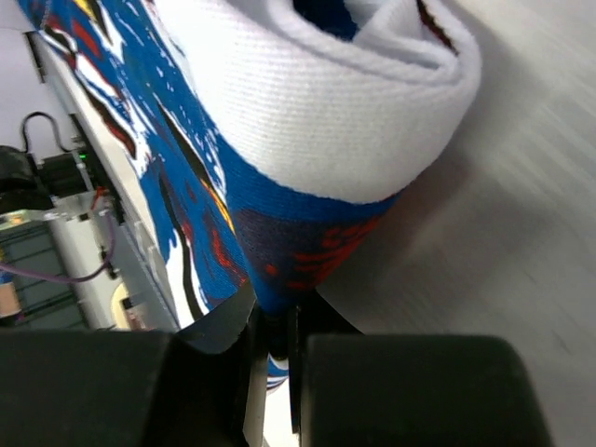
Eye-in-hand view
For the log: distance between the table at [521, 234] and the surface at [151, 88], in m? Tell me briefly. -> Close to 0.172 m.
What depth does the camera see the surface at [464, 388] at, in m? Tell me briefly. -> Roughly 0.030 m.
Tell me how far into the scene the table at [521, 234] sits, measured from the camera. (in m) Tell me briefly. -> About 0.070 m from the camera.
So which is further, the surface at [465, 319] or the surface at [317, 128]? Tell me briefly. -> The surface at [465, 319], it's more distant.
